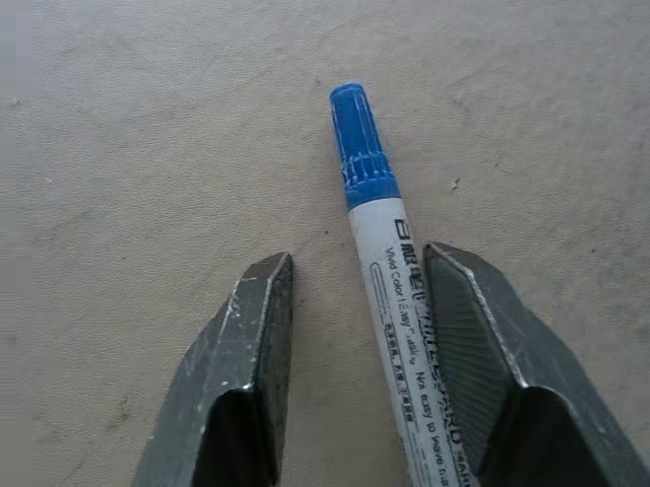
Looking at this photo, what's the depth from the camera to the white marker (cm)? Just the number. 9.0
